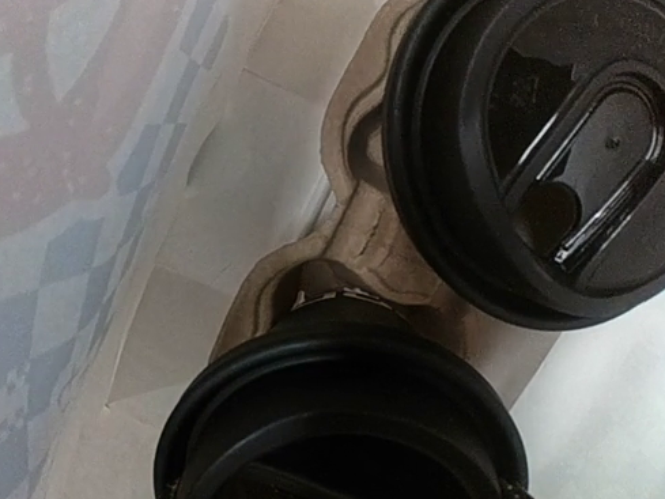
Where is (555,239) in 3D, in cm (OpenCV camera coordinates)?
(4.7, -0.2, 8.8)

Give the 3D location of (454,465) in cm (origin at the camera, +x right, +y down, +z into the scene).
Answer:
(2.1, 3.6, 7.0)

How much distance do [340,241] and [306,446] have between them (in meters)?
0.051

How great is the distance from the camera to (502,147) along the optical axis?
3.34 inches

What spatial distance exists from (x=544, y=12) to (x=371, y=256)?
0.067 metres

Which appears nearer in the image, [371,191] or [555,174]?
[555,174]

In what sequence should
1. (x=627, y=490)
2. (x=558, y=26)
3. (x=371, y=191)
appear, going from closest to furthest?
(x=558, y=26)
(x=371, y=191)
(x=627, y=490)

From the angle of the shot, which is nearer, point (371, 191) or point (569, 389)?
point (371, 191)

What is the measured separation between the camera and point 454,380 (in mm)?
82

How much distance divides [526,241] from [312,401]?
53 millimetres

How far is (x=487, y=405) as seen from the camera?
0.083m

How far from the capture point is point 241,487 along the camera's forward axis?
0.236ft

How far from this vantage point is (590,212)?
88mm

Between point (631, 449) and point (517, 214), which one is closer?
point (517, 214)

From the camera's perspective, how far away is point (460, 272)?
0.303ft

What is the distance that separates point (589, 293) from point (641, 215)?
23 millimetres

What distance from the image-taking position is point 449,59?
8.1cm

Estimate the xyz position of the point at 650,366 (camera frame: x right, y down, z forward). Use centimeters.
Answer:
(13.6, 4.8, 15.9)

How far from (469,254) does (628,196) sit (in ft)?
0.133

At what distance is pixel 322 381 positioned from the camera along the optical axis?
7.7 centimetres

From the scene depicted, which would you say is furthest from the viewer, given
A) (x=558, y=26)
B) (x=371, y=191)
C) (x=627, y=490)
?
(x=627, y=490)

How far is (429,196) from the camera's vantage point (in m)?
0.089
